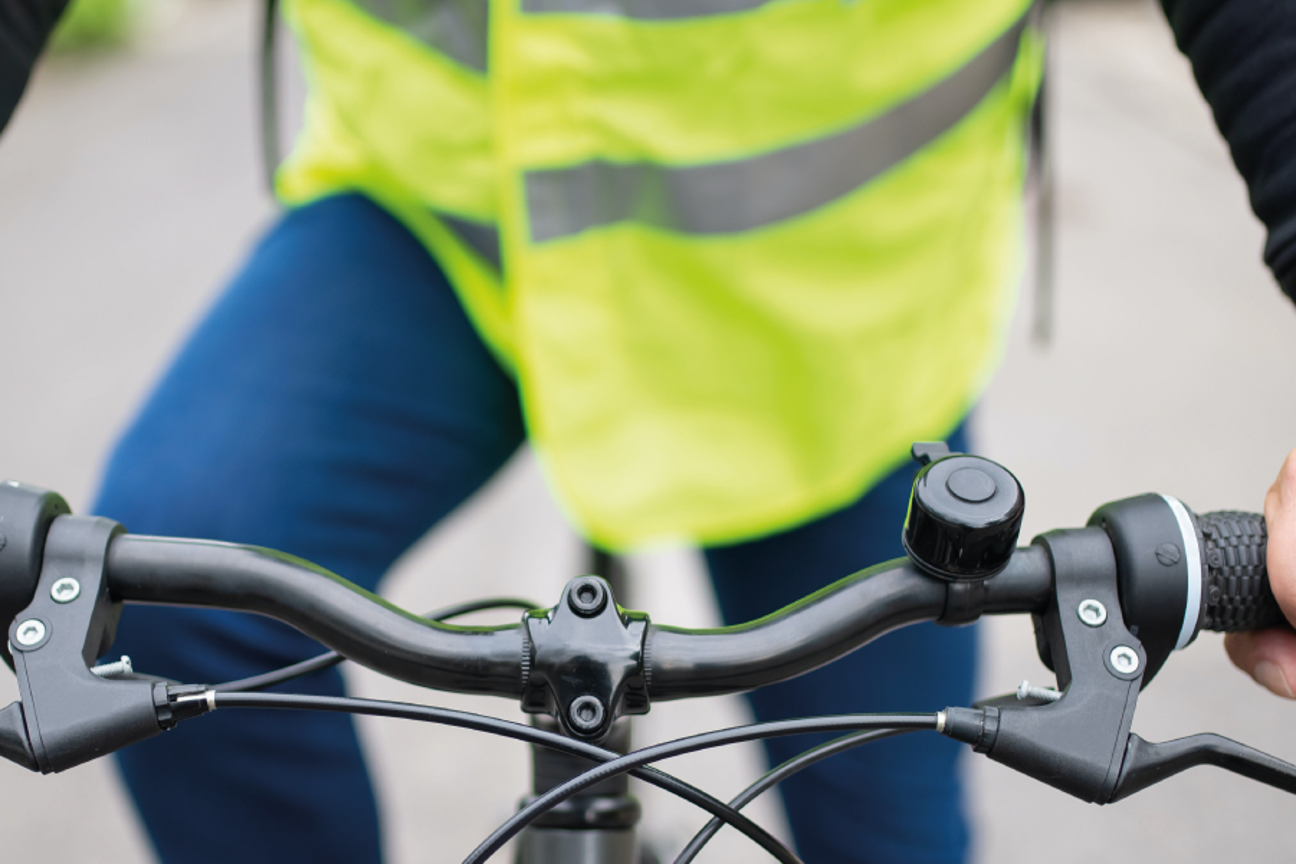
Is the brake lever at (45, 680) nearer than 200 centimetres to the camera or not? Write 1 for yes and 0 for no.
=> 1
Is the white ring on grip at (1191, 568) nearer than 54 centimetres to the camera or not? Write 1 for yes and 0 for no.
=> 0
Is the spot at pixel (938, 834) nearer than 200 centimetres to the camera or not? Write 1 for yes and 0 for no.
=> 1
Is the spot at pixel (811, 38) nearer than 200 centimetres to the camera or not? Write 1 for yes and 0 for no.
=> 1
Is the spot at pixel (265, 571) nearer than 200 centimetres to the camera or not? Write 1 for yes and 0 for no.
=> 1
Is the spot at pixel (1263, 536) nearer than 40 centimetres to the camera or not? Write 1 for yes and 0 for no.
=> 0
Estimate, in the real 3D scene, the distance from the white ring on grip at (1191, 568) to the brake lever at (45, 680). Answer in cm.
=> 42.0 centimetres
